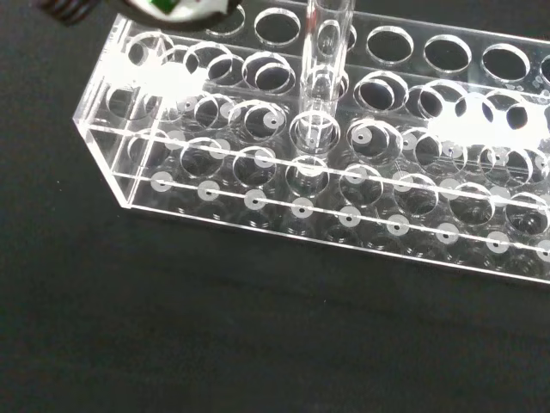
the rack at [326, 190] distance from lens: 23 cm
the surface at [255, 334] z distance from camera: 24 cm
viewer distance to the surface at [61, 175]: 27 cm
the surface at [467, 232] depth value: 23 cm
